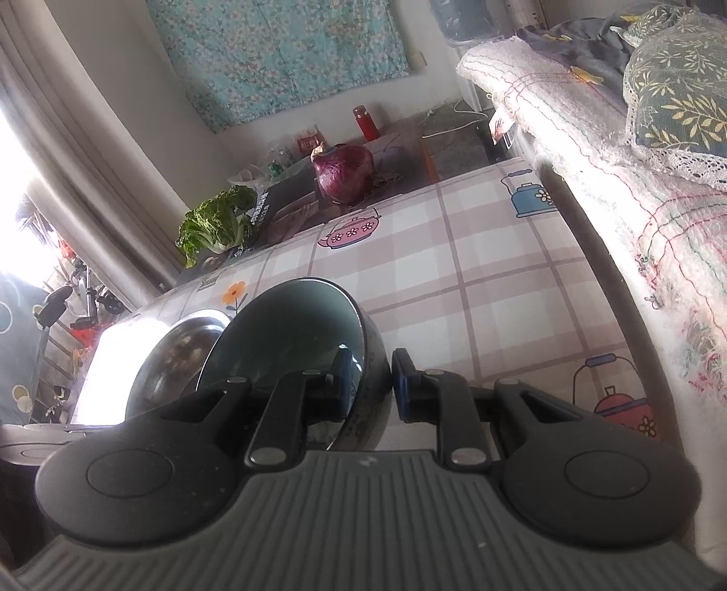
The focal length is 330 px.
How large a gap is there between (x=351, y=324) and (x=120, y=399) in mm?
422

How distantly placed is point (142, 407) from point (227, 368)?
19.4 cm

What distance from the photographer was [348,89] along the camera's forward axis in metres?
1.672

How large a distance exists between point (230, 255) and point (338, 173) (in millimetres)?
269

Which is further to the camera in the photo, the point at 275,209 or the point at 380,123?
the point at 380,123

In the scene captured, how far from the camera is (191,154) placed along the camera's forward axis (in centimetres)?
162.5

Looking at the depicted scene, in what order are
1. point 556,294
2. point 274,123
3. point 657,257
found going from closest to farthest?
point 657,257, point 556,294, point 274,123

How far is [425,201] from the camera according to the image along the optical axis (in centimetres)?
34.6

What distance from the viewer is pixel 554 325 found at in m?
0.197

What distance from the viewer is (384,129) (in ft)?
5.884

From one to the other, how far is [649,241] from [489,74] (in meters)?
0.336

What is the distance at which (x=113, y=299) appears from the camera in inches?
73.14

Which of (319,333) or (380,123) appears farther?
(380,123)

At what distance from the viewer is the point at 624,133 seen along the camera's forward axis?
194 mm

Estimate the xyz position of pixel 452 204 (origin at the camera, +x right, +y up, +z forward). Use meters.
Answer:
(0.083, 0.070, 0.323)

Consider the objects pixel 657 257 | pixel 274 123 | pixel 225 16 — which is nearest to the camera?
pixel 657 257

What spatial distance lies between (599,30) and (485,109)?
1.216 m

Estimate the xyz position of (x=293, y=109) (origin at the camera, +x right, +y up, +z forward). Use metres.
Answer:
(-0.424, 0.951, 1.751)

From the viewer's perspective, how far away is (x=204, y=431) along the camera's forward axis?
60 millimetres

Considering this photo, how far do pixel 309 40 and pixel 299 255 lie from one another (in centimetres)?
163.5

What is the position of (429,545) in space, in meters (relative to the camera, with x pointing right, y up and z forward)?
(0.009, -0.037, 0.036)

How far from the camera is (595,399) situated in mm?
154

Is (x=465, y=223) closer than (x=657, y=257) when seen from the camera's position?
No
